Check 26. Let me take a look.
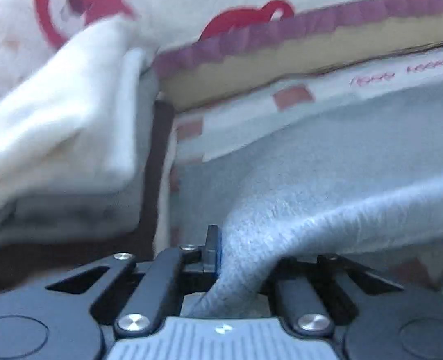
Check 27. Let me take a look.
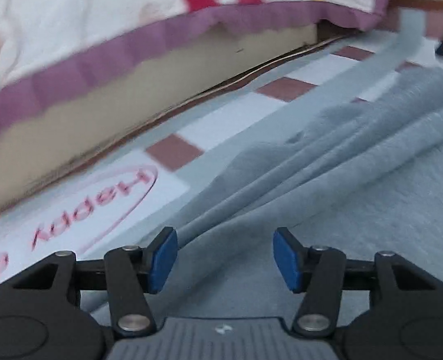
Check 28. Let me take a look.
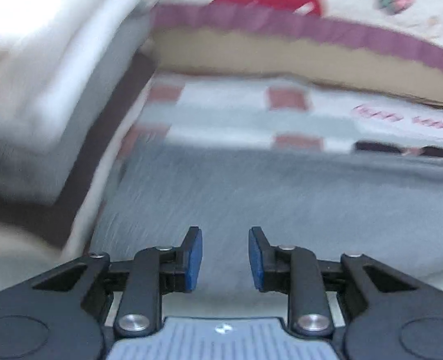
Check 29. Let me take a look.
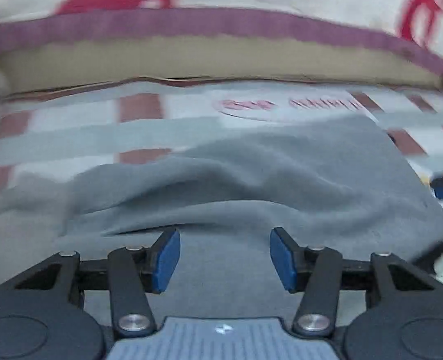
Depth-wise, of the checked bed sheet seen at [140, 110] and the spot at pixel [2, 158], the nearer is the spot at pixel [2, 158].
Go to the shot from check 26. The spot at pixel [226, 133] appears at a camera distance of 0.520 m.
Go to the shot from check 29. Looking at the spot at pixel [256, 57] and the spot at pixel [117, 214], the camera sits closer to the spot at pixel [117, 214].
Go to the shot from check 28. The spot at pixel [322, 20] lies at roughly 0.453 m from the camera.
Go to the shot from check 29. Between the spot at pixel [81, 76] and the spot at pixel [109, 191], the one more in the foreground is the spot at pixel [109, 191].
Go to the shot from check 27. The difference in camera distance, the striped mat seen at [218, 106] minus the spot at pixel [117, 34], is 0.086 m.
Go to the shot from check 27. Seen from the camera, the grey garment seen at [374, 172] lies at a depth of 0.185 m.
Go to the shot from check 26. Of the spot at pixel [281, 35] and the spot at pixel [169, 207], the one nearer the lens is the spot at pixel [169, 207].
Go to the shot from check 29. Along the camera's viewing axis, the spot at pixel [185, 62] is 0.477 m out.
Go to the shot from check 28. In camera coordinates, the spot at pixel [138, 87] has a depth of 0.372 m.
